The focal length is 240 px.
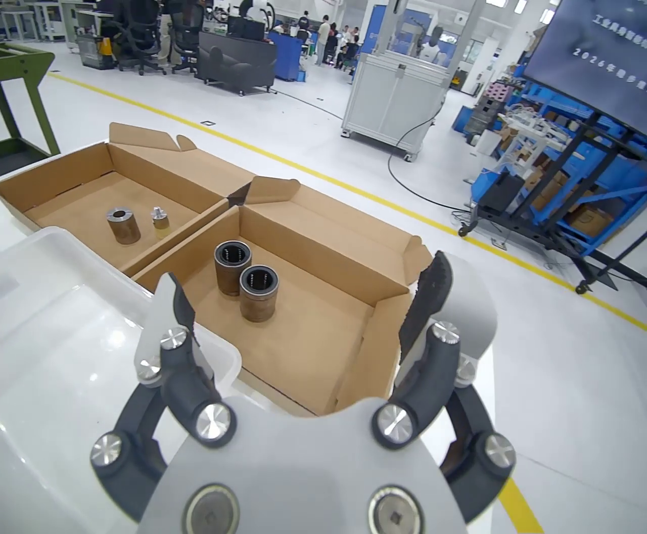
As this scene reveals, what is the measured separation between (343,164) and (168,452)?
7.667 feet

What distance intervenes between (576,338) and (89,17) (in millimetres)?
5774

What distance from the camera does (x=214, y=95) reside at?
9.689ft

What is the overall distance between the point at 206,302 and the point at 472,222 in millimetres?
1929

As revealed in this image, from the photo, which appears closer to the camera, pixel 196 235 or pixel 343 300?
pixel 196 235

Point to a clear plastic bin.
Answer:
(51, 304)

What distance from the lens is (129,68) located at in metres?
3.146

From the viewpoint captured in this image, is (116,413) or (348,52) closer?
(116,413)

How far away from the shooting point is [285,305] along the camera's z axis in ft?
1.261

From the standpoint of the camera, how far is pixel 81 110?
6.345ft

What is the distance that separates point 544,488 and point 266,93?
463.4 cm

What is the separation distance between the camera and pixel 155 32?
305.6cm

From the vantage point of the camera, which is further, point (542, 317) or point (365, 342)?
point (542, 317)

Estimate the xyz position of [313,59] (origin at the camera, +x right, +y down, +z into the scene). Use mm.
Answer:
(-70, -5306, 6315)

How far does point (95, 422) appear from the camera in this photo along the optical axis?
24.2 centimetres

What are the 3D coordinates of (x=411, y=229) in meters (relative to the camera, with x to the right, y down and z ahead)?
(0.686, -0.198, 1.728)

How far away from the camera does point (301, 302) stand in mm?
394

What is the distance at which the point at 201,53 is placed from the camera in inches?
120.70

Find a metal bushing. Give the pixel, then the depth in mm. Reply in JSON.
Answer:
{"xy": [122, 225], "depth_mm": 383}
